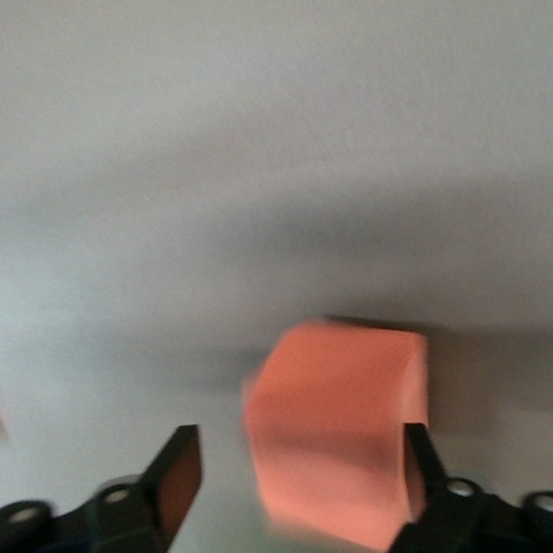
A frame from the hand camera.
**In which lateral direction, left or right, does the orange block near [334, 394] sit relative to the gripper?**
Right

